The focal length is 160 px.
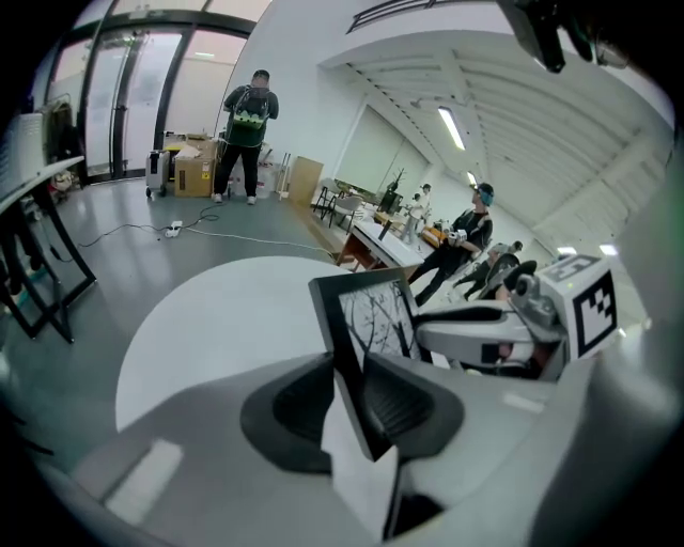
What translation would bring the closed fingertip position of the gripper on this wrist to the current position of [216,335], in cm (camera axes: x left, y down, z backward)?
(17.1, 2.8, -5.1)

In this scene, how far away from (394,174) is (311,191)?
2703mm

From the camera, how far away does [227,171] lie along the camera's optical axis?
1.51 m

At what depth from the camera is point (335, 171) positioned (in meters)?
3.24

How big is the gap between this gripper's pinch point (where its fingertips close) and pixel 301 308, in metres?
0.17

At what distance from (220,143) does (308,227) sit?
1608 millimetres

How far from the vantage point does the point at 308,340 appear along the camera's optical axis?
0.720 feet

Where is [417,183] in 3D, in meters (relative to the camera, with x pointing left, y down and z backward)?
(-2.488, -3.121, -5.051)

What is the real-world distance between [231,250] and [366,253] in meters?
1.24

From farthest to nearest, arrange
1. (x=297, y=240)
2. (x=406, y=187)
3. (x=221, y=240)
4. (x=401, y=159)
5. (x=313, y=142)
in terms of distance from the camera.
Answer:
(x=406, y=187) > (x=401, y=159) > (x=313, y=142) > (x=297, y=240) > (x=221, y=240)

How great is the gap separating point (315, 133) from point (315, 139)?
0.12 meters

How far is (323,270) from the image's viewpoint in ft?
1.16

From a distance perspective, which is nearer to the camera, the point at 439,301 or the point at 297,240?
the point at 297,240

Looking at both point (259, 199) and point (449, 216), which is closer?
point (259, 199)

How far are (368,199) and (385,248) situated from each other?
3.73m

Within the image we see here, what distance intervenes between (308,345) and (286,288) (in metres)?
0.11

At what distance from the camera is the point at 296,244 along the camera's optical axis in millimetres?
1615

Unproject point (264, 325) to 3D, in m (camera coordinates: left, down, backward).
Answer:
(0.116, 0.077, -0.206)

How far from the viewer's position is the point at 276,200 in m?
2.37

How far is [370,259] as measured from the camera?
157.8 cm

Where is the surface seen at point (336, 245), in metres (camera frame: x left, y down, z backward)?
(0.154, -0.357, -2.209)

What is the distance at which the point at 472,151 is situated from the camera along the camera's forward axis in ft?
8.31

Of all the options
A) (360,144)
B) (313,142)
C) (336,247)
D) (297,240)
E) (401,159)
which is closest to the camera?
(297,240)

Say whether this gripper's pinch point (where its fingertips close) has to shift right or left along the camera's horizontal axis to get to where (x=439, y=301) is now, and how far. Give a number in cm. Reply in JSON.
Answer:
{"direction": "right", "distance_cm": 166.0}

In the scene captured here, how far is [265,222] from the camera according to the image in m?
1.70

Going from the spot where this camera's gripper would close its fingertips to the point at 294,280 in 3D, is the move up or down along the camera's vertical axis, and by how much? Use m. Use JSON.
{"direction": "up", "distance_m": 0.035}

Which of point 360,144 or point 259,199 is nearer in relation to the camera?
point 259,199
